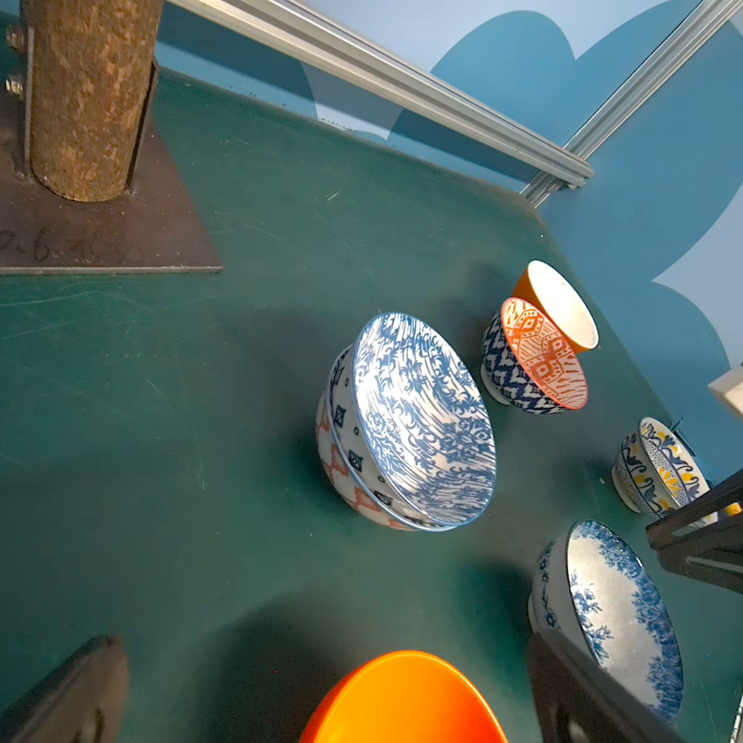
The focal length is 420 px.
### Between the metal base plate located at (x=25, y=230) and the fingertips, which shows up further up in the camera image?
the metal base plate located at (x=25, y=230)

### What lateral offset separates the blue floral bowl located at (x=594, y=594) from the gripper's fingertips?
right: 7.7 in

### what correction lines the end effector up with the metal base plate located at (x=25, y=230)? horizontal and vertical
left: 6.4 in; up: 2.4 in

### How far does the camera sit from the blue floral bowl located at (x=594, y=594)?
about 12.2 in

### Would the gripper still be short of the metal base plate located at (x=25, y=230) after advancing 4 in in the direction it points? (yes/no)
yes

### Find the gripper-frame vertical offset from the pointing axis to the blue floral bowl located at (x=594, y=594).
down: 6.8 in

